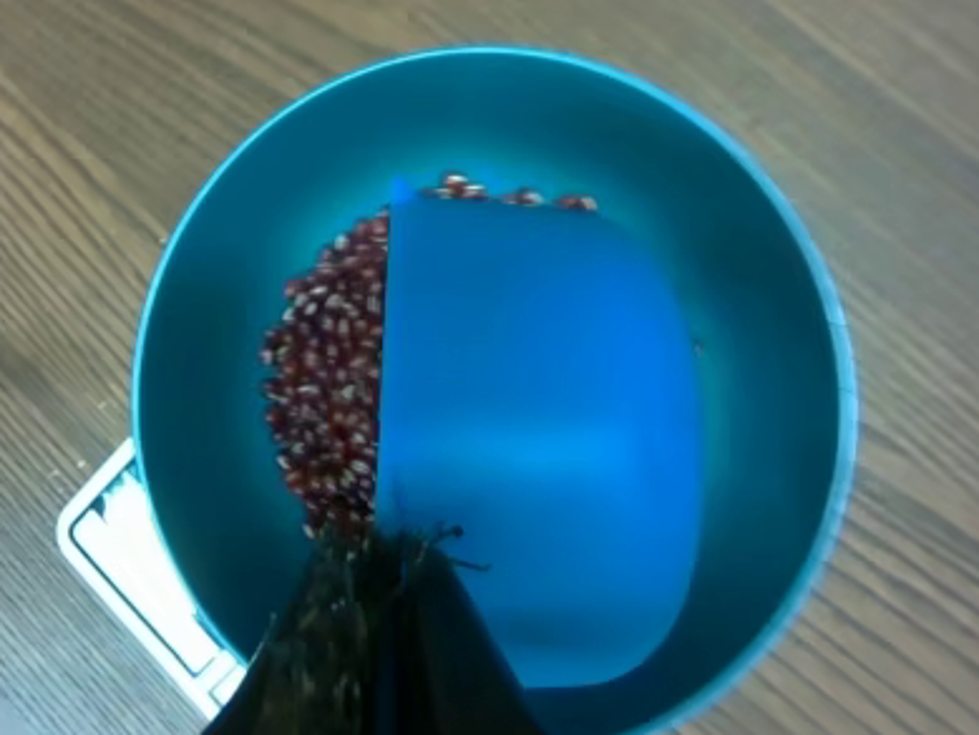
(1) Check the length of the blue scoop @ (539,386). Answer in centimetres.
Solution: ~7.1 centimetres
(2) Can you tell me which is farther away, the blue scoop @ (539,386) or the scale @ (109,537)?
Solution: the scale
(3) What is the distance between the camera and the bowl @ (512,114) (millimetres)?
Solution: ~221 millimetres
